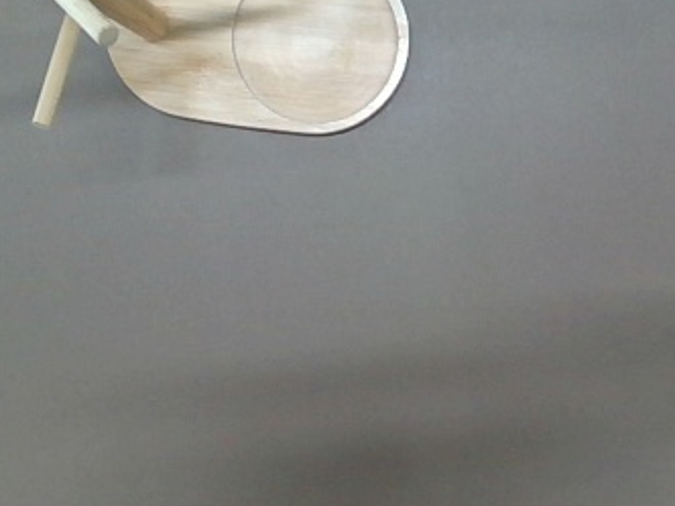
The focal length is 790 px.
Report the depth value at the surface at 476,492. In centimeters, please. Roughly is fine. It's about 60 centimeters away.
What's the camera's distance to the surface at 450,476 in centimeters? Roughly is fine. Roughly 60 centimeters from the viewpoint.
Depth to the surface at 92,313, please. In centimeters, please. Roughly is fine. Around 61 centimeters.
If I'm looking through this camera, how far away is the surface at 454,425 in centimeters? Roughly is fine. Roughly 60 centimeters from the viewpoint.
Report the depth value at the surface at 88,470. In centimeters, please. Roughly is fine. Roughly 62 centimeters.
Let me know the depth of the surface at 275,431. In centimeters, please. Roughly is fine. The camera is 61 centimeters from the surface at 275,431.
